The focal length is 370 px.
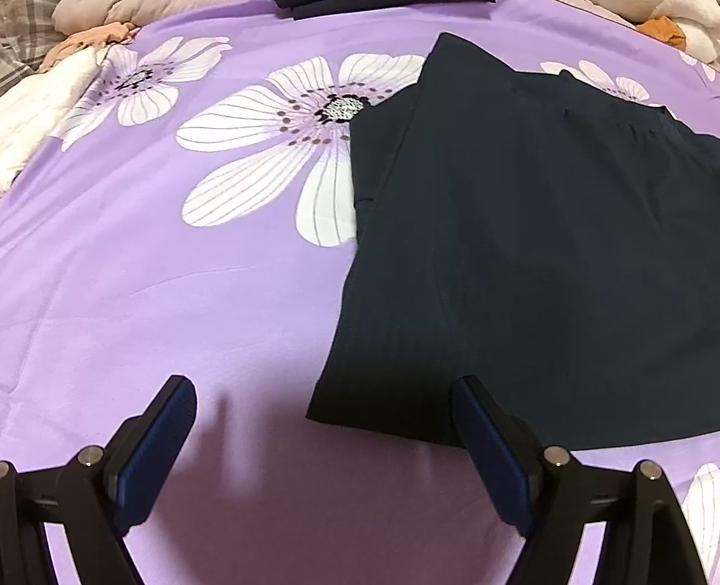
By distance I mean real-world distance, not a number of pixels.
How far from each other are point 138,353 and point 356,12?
471mm

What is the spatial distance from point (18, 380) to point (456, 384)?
227mm

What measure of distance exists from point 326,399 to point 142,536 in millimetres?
103

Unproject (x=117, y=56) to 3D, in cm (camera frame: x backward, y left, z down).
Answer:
(-32.6, 30.8, -30.8)

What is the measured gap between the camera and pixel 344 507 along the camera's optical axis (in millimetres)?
123

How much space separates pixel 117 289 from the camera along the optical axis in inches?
6.83

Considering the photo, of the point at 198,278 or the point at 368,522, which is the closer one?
the point at 368,522

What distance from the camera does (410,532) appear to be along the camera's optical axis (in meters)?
0.117

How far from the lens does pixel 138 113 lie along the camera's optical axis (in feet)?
0.903

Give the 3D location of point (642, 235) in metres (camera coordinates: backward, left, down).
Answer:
(-0.171, -0.171, -0.032)

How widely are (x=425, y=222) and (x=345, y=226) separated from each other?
5.2 centimetres

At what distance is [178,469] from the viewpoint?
5.02 inches

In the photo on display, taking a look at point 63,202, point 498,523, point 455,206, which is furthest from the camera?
point 63,202

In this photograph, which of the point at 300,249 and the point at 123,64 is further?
the point at 123,64

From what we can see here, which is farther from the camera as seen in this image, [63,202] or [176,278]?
[63,202]

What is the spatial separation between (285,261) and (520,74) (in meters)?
0.273

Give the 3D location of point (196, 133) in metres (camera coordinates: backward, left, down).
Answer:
(-0.236, 0.120, -0.119)

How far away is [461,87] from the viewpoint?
0.745 ft

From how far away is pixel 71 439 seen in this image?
12.8cm

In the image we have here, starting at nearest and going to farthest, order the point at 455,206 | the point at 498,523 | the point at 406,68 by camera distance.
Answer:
the point at 498,523 < the point at 455,206 < the point at 406,68

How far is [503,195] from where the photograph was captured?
0.590 feet

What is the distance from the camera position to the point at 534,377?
0.131m

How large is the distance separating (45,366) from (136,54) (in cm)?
44.4
